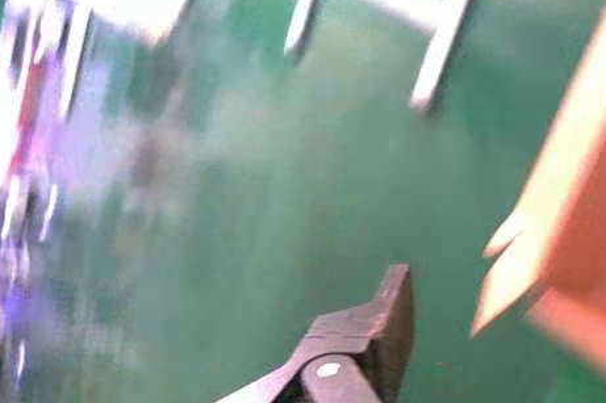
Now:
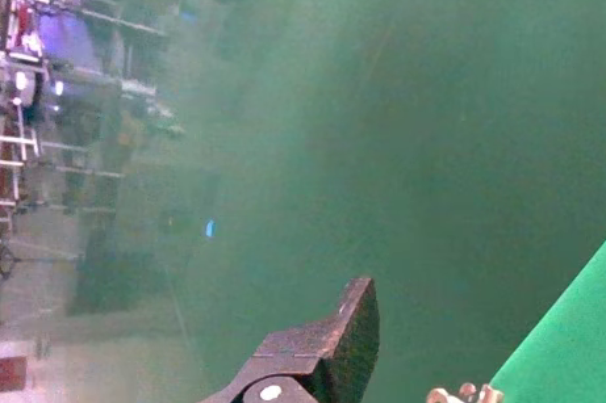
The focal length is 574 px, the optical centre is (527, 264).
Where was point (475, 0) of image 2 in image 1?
hidden
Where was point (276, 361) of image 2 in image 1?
on the gripper
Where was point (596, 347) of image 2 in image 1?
out of view
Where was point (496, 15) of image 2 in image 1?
hidden
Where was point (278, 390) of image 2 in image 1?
on the gripper
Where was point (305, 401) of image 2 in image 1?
on the gripper
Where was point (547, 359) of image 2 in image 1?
out of view
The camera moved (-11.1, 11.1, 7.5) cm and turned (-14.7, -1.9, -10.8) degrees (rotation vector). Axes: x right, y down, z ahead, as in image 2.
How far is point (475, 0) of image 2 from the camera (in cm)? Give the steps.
In image 1: hidden, so can't triangulate
Estimated depth ≈ 46.9 cm
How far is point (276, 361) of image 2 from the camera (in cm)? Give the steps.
In image 1: it moves with the camera, so can't triangulate
Estimated depth ≈ 11.6 cm
